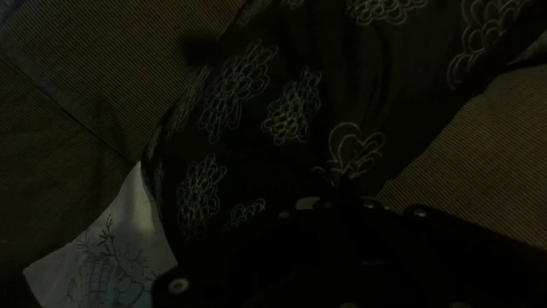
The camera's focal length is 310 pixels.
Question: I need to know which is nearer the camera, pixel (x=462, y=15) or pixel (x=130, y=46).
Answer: That would be pixel (x=462, y=15).

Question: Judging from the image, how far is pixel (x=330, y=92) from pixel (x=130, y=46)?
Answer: About 0.518 meters, straight-line.

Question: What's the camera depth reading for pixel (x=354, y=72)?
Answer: Approximately 0.154 meters.

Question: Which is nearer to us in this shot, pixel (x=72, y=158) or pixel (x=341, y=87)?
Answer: Pixel (x=341, y=87), I think.

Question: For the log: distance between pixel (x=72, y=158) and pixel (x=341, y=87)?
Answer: They're about 0.627 meters apart.

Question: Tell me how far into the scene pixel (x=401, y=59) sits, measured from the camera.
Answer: I'd estimate 0.152 meters.

